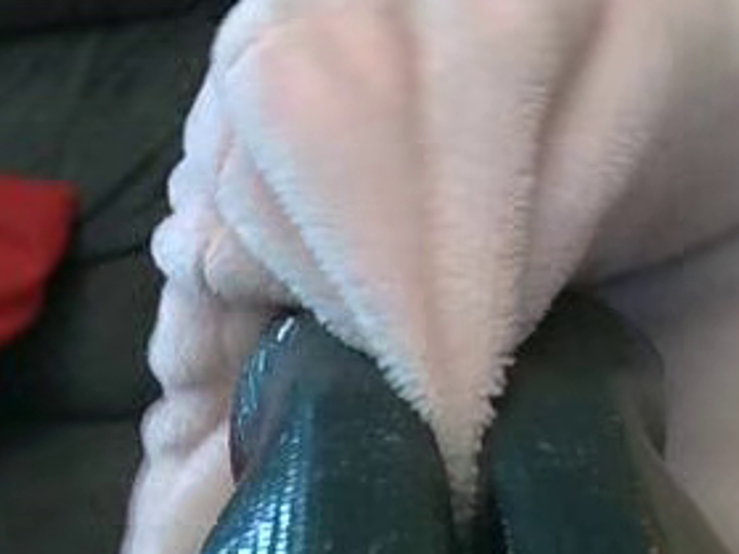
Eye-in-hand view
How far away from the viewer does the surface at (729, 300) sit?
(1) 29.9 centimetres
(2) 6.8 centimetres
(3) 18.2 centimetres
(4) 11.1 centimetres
4
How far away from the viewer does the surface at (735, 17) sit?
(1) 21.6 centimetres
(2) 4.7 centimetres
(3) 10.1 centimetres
3
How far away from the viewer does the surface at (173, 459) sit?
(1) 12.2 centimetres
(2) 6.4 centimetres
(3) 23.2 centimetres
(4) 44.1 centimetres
1
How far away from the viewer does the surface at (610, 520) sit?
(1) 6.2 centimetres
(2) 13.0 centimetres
1
